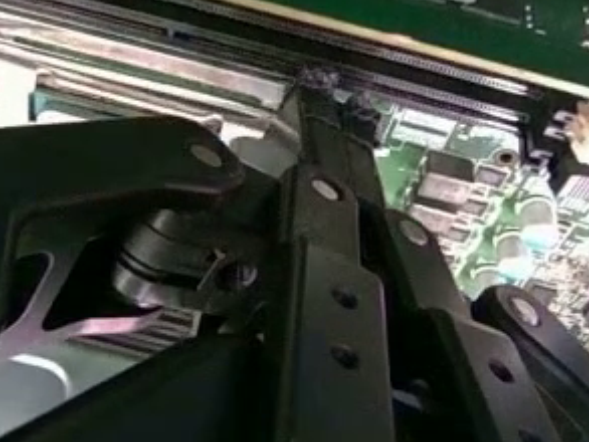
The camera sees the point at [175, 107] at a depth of 164 mm.
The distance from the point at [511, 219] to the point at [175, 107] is 80 mm.
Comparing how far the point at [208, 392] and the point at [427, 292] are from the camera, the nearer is the point at [208, 392].
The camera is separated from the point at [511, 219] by 183 mm.
